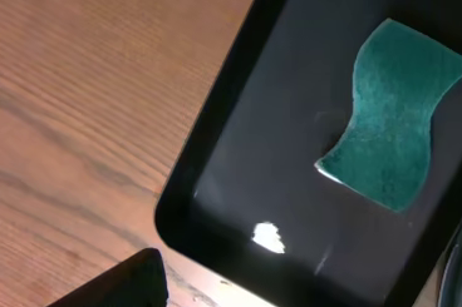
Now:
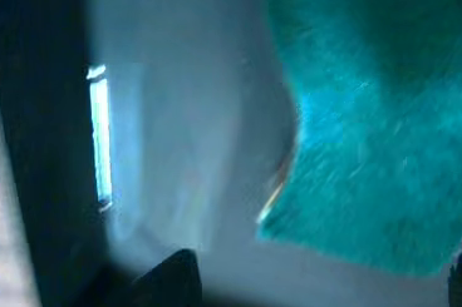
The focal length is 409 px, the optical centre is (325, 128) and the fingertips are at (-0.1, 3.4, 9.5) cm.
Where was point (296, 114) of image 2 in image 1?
[353, 111]
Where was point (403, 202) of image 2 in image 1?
[394, 160]
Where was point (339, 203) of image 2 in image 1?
[363, 154]
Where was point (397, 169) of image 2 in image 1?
[395, 141]
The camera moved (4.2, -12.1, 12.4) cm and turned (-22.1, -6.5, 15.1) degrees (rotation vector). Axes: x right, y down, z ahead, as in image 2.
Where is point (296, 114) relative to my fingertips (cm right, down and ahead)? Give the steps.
Same point in image 1: (353, 111)
Lens distortion: small
Corrected for the turn = (353, 111) rotated by (22.1, 6.5, -15.1) degrees = (377, -72)
Parallax in y = -72 - 114 = -186 px
Pixels from centre = -72 - 128 = -200 px
Depth = (focal length * move down - pixels from centre * move ahead) / parallax = (409 * (-12.1) - (-200) * 12.4) / (-186) = (-4948.9 - (-2480)) / (-186) = -2468.9 / (-186) = 13.3 cm
Right of the camera = (x - centre x) * depth / focal length = (296 - 325) * 13.3 / 409 = -0.9 cm
Down from the camera = (y - centre y) * depth / focal length = (114 - 128) * 13.3 / 409 = -0.5 cm
Offset = (right, down, depth) - fingertips = (-0.9, -0.5, 13.3) - (-0.1, 3.4, 9.5) = (-0.8, -3.9, 3.8) cm
Between the fingers? no
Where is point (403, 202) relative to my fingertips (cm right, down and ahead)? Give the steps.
Same point in image 1: (394, 160)
Lens distortion: small
Corrected for the turn = (394, 160) rotated by (22.1, 6.5, -15.1) degrees = (433, -30)
Parallax in y = -30 - 202 = -232 px
Pixels from centre = -30 - 128 = -158 px
Depth = (focal length * move down - pixels from centre * move ahead) / parallax = (409 * (-12.1) - (-158) * 12.4) / (-232) = (-4948.9 - (-1959.2)) / (-232) = -2989.7 / (-232) = 12.9 cm
Right of the camera = (x - centre x) * depth / focal length = (403 - 325) * 12.9 / 409 = 2.5 cm
Down from the camera = (y - centre y) * depth / focal length = (202 - 128) * 12.9 / 409 = 2.3 cm
Offset = (right, down, depth) - fingertips = (2.5, 2.3, 12.9) - (-0.1, 3.4, 9.5) = (2.6, -1.1, 3.4) cm
Between the fingers? no
